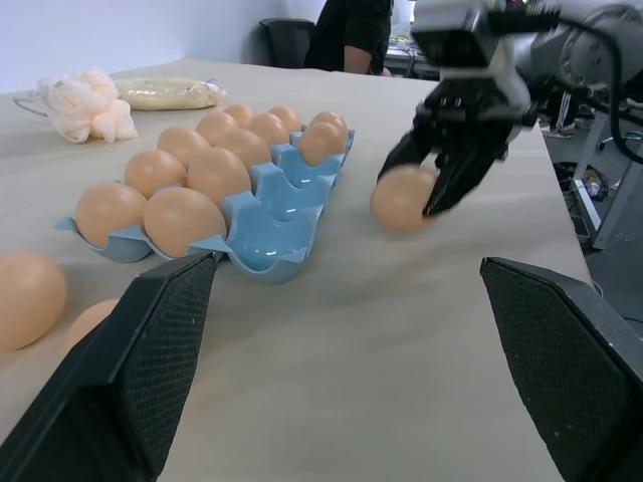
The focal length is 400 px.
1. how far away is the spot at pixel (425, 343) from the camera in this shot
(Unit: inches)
7.3 inches, roughly.
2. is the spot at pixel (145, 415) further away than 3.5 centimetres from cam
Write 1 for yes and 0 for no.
1
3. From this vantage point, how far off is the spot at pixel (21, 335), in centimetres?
The depth is 17.1 centimetres.
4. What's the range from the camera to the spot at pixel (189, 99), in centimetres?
The camera is 53.9 centimetres from the spot at pixel (189, 99).
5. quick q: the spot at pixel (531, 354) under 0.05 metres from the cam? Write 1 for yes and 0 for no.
0
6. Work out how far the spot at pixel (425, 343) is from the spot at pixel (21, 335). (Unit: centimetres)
Best guess: 18.0 centimetres.
